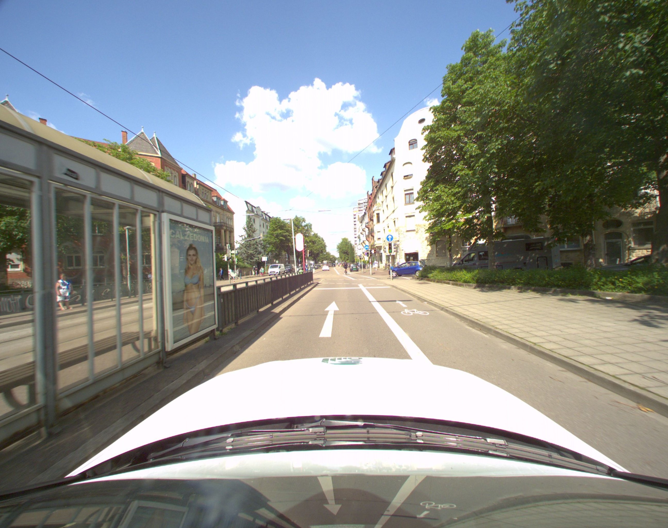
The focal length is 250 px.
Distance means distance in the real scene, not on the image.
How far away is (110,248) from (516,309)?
8423 mm

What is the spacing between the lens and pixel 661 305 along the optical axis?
5931mm

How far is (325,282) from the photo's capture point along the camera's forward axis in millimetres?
19840

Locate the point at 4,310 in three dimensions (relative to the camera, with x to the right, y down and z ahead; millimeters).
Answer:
(-2417, 344, 1808)

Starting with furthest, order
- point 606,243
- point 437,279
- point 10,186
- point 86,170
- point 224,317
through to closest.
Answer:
point 606,243 → point 437,279 → point 224,317 → point 86,170 → point 10,186

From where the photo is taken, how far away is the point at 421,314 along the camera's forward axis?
712cm

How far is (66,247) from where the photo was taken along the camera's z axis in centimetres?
225

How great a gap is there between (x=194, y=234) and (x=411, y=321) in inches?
202

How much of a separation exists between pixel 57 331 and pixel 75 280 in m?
0.46

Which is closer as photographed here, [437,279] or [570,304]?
[570,304]

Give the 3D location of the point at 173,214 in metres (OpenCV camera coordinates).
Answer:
(-2.36, -0.68, 3.57)

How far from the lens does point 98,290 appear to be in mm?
2520

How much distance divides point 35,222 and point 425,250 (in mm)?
32411

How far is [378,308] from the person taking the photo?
8.12 meters

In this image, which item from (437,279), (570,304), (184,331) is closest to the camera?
(184,331)

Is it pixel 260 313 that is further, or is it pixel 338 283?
pixel 338 283

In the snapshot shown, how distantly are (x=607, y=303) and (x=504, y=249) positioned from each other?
10831 mm

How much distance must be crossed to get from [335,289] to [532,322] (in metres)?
9.91

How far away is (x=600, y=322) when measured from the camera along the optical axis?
16.6 ft

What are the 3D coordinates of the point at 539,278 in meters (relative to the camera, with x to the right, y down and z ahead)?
(7.50, 0.58, 9.32)

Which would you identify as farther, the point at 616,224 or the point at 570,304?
the point at 616,224

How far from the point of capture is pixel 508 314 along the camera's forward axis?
20.6 ft

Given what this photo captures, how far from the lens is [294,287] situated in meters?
12.4
